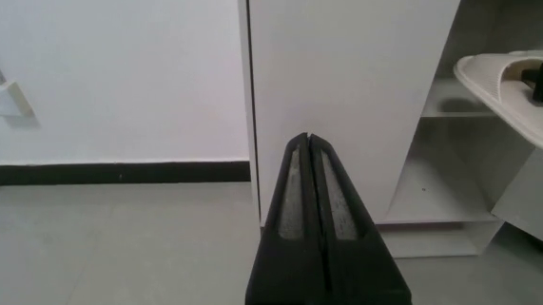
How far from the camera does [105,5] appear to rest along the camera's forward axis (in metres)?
0.522

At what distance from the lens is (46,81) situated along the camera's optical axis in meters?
0.596

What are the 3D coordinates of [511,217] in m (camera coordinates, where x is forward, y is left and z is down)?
(0.497, -0.405, 0.109)

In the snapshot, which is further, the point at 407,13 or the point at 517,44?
the point at 517,44

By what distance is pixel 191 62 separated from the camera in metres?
0.576

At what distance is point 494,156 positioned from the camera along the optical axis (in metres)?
0.522

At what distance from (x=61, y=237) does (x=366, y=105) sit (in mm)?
660

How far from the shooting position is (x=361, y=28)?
317 millimetres

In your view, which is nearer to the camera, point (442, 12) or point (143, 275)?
point (442, 12)

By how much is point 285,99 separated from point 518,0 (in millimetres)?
432

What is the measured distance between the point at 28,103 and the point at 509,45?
892 mm

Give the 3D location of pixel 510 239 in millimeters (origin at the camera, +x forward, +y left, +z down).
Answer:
(640, -520, 191)

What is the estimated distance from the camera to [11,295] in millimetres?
563

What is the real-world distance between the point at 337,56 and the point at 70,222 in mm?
657

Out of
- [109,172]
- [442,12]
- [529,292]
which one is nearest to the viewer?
[442,12]

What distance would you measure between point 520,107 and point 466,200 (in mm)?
307

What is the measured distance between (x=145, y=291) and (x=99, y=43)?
1.489 feet

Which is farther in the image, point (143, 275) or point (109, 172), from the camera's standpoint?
point (109, 172)

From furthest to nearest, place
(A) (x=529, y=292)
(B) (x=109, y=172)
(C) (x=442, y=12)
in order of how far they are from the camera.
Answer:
(B) (x=109, y=172) → (A) (x=529, y=292) → (C) (x=442, y=12)

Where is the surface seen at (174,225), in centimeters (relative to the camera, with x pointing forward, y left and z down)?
(66.1, 20.6, 15.6)

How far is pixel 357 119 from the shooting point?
38.6 cm

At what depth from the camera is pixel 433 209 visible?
0.545m

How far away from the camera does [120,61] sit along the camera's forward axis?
1.886ft
